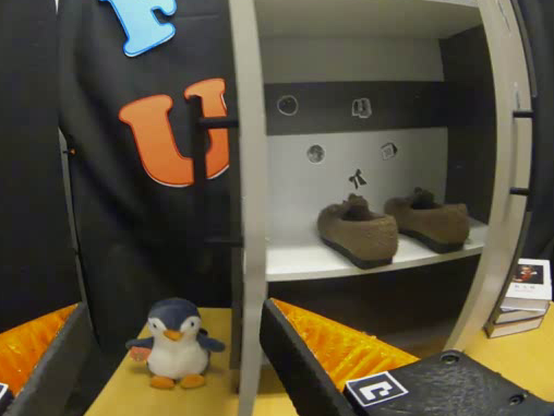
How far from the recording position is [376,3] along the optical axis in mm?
409

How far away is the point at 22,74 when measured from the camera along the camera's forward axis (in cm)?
69.0

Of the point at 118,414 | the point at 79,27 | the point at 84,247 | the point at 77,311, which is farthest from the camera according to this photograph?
the point at 84,247

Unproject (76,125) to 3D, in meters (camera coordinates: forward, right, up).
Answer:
(0.899, -0.601, 0.278)

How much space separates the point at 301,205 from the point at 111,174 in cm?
62.8

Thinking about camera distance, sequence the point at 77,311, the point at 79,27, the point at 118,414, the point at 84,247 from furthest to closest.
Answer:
the point at 84,247 → the point at 79,27 → the point at 118,414 → the point at 77,311

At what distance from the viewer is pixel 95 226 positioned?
1.039 meters

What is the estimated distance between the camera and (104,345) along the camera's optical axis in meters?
1.142

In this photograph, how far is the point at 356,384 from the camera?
8.7cm

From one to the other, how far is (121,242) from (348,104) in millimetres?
854

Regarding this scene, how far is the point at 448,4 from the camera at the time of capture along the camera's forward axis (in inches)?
15.70

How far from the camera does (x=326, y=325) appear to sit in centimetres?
13.1

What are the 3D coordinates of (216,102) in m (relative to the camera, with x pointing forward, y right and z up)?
(0.952, -0.168, 0.346)

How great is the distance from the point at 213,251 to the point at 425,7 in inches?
38.06

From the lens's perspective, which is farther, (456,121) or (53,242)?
(53,242)

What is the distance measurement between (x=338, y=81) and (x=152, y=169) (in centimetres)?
63.2

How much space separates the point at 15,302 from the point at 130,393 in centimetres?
47.8

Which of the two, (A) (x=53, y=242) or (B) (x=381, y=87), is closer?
(B) (x=381, y=87)

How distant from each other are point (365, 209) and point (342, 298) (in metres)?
0.253

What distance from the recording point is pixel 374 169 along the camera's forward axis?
2.326 feet

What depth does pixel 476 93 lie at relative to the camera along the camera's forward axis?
1.955 feet

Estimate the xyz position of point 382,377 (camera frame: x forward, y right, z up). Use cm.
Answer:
(8.9, 3.4, -5.6)
